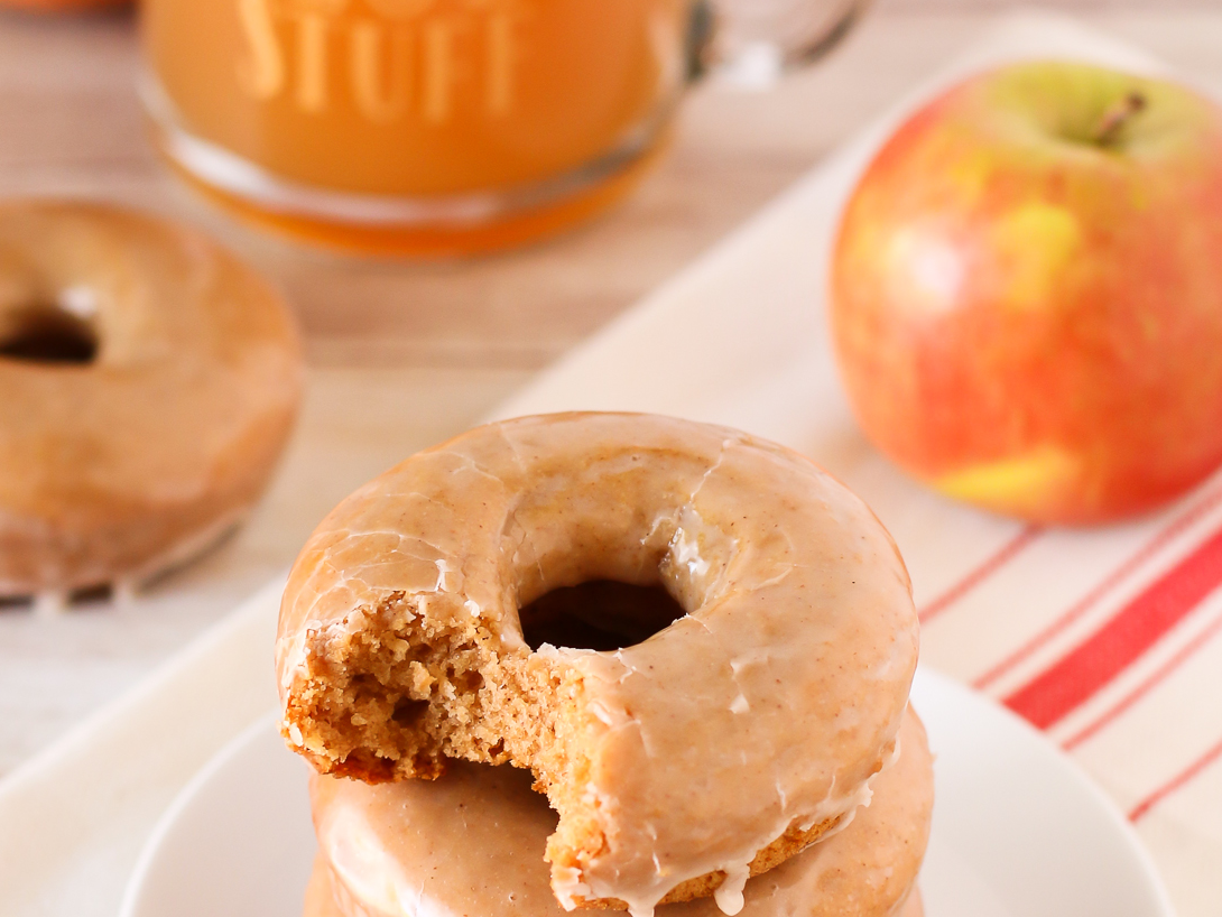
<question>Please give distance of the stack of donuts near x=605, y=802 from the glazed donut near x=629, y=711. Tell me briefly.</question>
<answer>Just about 1.1 centimeters.</answer>
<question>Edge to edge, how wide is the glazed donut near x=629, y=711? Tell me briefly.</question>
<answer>About 7.4 centimeters across.</answer>
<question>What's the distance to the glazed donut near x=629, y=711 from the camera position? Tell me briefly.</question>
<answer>About 39.4 centimeters from the camera.</answer>
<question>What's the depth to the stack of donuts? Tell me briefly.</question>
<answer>About 39.1 centimeters from the camera.</answer>
